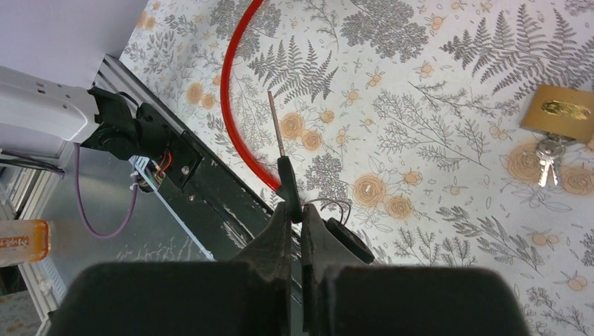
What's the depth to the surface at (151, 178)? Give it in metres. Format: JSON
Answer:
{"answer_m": 0.566}
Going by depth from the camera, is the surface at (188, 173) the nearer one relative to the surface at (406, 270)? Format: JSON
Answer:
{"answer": false}
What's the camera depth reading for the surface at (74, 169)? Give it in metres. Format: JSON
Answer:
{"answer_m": 0.660}
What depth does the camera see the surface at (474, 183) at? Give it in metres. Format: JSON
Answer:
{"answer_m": 0.330}
